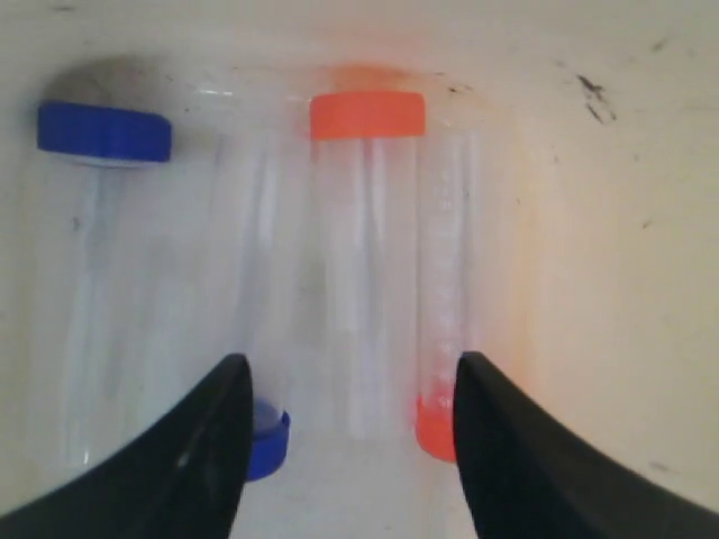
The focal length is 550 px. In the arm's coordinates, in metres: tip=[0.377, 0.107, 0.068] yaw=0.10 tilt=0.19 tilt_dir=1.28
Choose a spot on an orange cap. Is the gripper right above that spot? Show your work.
Orange cap: at (435, 431)
Where the gripper would land: (339, 310)
Error right in the picture: about 0.033 m
Error up in the picture: about -0.042 m
Picture right, in the arm's axes = (cos(yaw), sin(yaw)) = (cos(0.10), sin(0.10)) = (0.995, 0.100)
Picture up, in the arm's axes = (-sin(yaw), cos(yaw)) = (-0.100, 0.995)
Move = error right * picture right + error up * picture up = 0.033 * (0.995, 0.100) + (-0.042) * (-0.100, 0.995) = (0.037, -0.038) m
Target = tip + move = (0.377, 0.107) + (0.037, -0.038) = (0.414, 0.069) m
Distance to move = sqrt(0.037^2 + (-0.038)^2) = 0.053 m
Lined up (within 0.02 m)? 0.053 >= 0.02, so no
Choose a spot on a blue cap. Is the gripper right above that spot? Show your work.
Blue cap: at (71, 128)
Where the gripper would land: (339, 310)
Error right in the picture: about -0.070 m
Error up in the picture: about 0.054 m
Picture right, in the arm's axes = (cos(yaw), sin(yaw)) = (cos(0.10), sin(0.10)) = (0.995, 0.100)
Picture up, in the arm's axes = (-sin(yaw), cos(yaw)) = (-0.100, 0.995)
Move = error right * picture right + error up * picture up = -0.070 * (0.995, 0.100) + 0.054 * (-0.100, 0.995) = (-0.075, 0.047) m
Target = tip + move = (0.377, 0.107) + (-0.075, 0.047) = (0.302, 0.154) m
Distance to move = sqrt((-0.075)^2 + 0.047^2) = 0.089 m
Lined up (within 0.02 m)? 0.089 >= 0.02, so no
